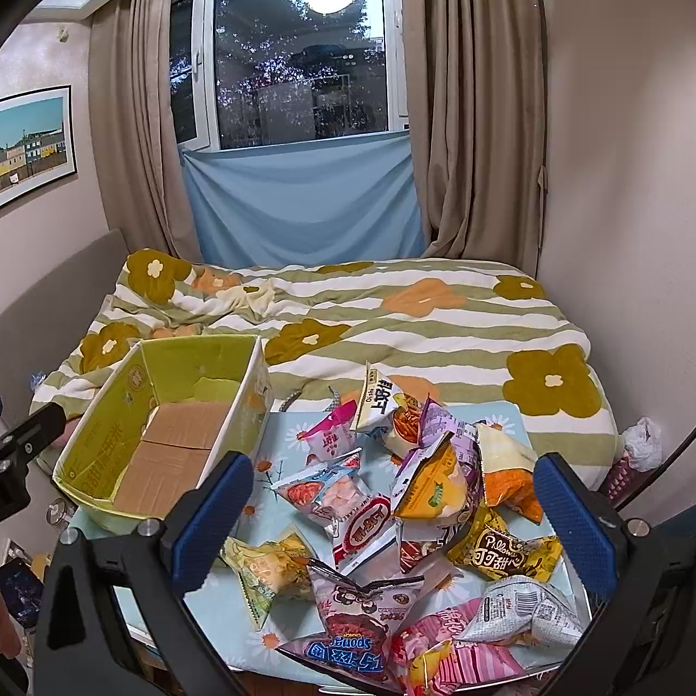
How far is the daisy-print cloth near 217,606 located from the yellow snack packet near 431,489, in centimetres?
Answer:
29.2
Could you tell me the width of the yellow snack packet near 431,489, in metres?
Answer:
0.065
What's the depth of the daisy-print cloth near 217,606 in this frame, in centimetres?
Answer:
26.7
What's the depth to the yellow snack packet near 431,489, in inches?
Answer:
11.3
